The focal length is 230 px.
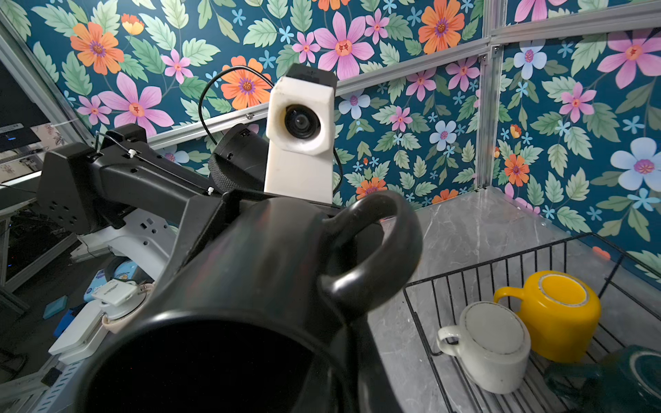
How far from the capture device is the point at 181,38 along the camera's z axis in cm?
50.8

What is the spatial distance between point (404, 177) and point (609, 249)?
0.48 m

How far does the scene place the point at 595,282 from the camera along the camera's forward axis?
1.423 feet

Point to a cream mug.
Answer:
(490, 347)

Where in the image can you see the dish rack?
(502,262)

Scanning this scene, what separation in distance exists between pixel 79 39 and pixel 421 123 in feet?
2.66

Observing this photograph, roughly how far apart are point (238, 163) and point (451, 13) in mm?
648

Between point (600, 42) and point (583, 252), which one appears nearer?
point (600, 42)

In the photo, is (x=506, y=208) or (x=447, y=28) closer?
(x=447, y=28)

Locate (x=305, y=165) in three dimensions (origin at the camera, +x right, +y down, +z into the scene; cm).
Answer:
(-2.9, -2.4, 17.0)

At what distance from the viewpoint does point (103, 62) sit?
502mm

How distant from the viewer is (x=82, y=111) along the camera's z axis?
53.2 centimetres

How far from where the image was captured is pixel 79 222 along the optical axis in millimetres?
279

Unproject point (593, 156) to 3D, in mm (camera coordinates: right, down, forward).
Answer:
(497, -80, 465)

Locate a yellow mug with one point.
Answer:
(558, 322)

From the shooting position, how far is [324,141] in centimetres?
14.4

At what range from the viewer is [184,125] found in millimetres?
579

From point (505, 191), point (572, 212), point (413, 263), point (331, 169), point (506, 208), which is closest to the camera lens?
point (413, 263)

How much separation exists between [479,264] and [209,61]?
687mm

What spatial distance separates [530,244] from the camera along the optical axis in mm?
538
